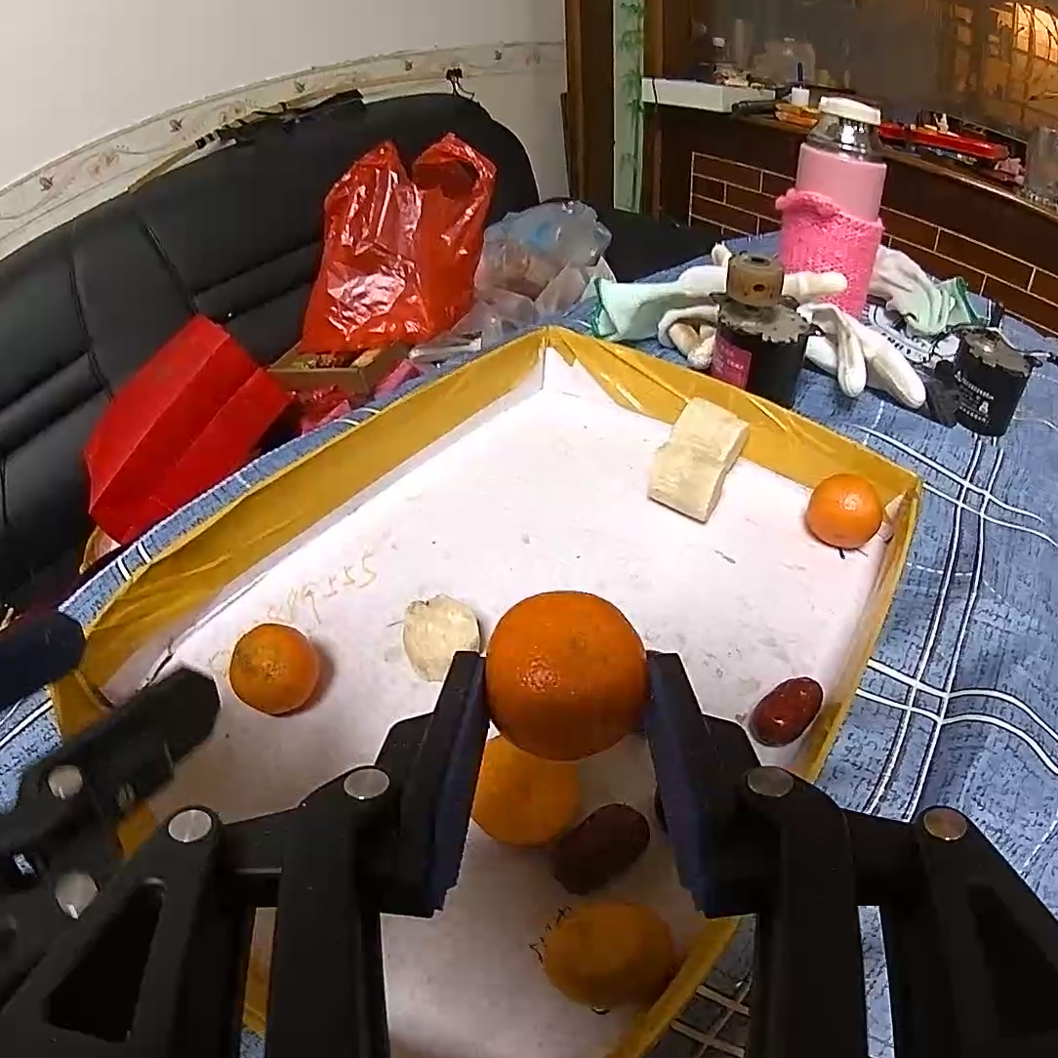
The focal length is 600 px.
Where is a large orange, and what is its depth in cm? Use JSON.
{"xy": [567, 674], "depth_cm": 11.0}
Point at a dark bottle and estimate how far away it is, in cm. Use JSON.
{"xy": [757, 331], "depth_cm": 31.6}
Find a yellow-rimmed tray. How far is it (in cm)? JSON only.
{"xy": [824, 609], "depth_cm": 23.8}
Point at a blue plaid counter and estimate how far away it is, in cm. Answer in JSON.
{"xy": [1036, 674], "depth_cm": 19.7}
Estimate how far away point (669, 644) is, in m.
0.226
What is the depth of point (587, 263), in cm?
100.4
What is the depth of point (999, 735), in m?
0.176
